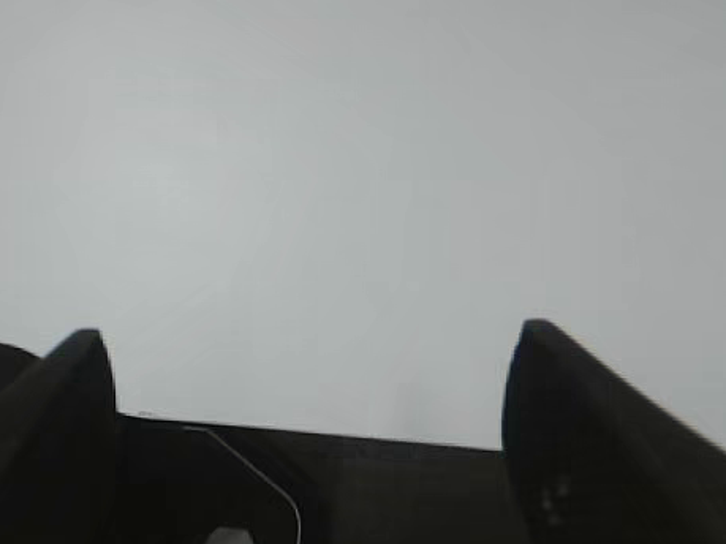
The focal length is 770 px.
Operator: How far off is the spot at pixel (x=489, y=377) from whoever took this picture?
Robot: 12.0 in.
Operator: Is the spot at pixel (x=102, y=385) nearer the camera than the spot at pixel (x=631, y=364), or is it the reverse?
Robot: The spot at pixel (x=102, y=385).
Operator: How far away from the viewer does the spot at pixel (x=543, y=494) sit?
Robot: 4.3 in.
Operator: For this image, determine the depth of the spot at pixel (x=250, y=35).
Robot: 12.4 in.
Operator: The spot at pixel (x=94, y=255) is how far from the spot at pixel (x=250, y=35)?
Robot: 4.4 in.
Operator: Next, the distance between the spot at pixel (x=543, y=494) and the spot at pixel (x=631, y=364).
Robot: 8.3 in.
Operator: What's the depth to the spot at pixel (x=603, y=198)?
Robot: 12.3 in.
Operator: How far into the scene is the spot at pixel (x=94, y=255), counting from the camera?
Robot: 12.1 in.
